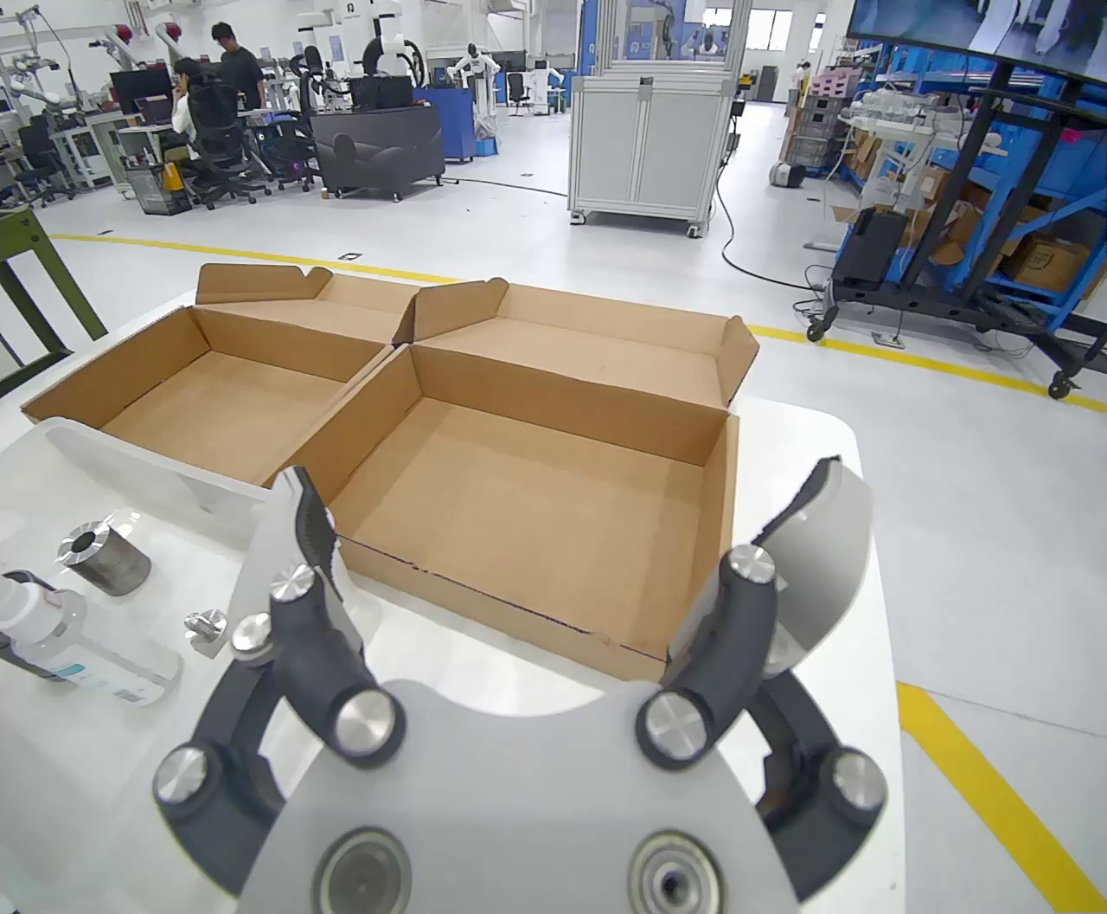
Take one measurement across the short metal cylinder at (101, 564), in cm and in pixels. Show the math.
Actual size ≈ 4.1 cm
Opposite edges: (89, 582), (121, 535)
Apparent size = √((121 − 89)² + (582 − 535)²) = 57 px
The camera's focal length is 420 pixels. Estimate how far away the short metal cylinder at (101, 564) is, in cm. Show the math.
Depth = focal length × actual size / apparent size = 420 × 4.1 / 57 = 30.2 cm
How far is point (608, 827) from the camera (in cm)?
4.8
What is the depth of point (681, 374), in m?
0.427
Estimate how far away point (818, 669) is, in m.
0.257
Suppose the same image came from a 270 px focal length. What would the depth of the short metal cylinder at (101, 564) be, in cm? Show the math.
Depth = focal length × actual size / apparent size = 270 × 4.1 / 57 = 19.4 cm
